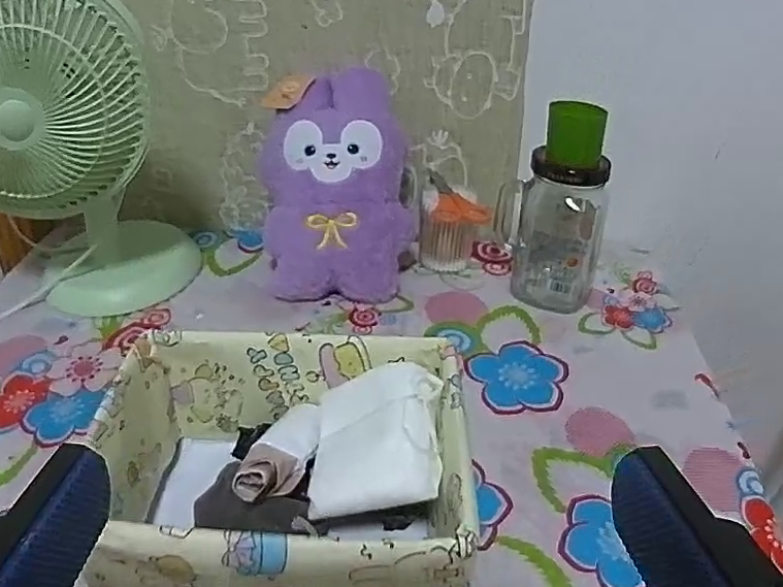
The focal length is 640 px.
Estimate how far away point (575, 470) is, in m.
0.410
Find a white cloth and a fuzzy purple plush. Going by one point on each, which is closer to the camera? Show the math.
White cloth: at (378, 444), depth ≈ 32.7 cm
Fuzzy purple plush: at (332, 156), depth ≈ 57.5 cm
Depths: 32.7 < 57.5
Closer to the camera: white cloth
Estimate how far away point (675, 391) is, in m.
0.475
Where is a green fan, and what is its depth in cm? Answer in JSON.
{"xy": [29, 80], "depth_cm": 42.0}
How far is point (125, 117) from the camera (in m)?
0.463
